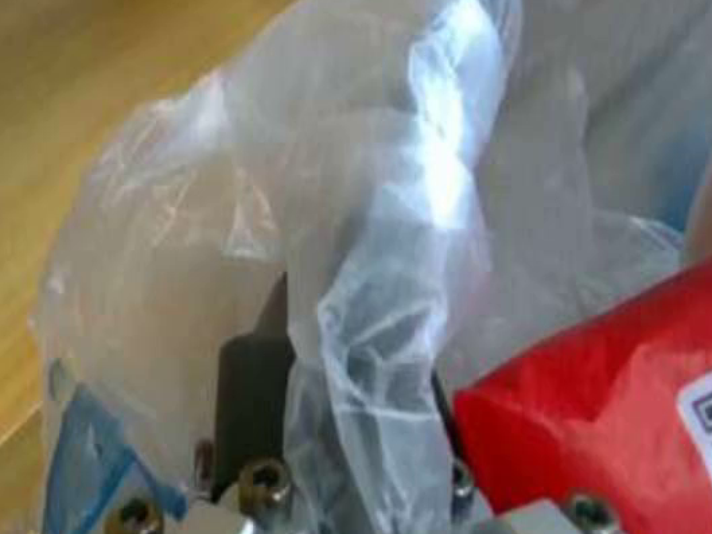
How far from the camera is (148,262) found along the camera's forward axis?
0.440 feet

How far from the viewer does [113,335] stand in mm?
134

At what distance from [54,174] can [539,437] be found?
15.17 inches

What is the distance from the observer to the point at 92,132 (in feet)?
1.501

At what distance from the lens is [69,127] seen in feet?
1.490

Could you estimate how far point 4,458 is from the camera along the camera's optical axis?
34.5 centimetres

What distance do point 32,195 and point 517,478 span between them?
379 mm

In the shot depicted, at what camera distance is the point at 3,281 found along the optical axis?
38.4 cm

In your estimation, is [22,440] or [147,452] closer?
[147,452]

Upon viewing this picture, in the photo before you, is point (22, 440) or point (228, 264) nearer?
point (228, 264)

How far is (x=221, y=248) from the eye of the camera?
0.129 metres

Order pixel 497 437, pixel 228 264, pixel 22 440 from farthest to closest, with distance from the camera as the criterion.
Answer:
pixel 22 440, pixel 497 437, pixel 228 264

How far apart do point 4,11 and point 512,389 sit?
1.582ft

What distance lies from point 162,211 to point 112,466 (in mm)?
42

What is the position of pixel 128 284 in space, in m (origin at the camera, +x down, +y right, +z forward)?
(0.003, -0.049, 0.135)

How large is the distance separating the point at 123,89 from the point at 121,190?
37.7 cm

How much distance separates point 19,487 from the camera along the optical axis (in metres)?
0.359

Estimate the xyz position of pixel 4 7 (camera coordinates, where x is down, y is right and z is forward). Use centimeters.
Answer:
(-15.3, -27.3, 48.4)

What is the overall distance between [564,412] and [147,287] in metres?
0.092

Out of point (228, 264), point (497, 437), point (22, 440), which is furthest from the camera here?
point (22, 440)

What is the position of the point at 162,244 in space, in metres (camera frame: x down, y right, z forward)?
(-0.004, -0.041, 0.134)

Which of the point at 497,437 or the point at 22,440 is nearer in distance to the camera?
the point at 497,437

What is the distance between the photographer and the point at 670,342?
0.517ft
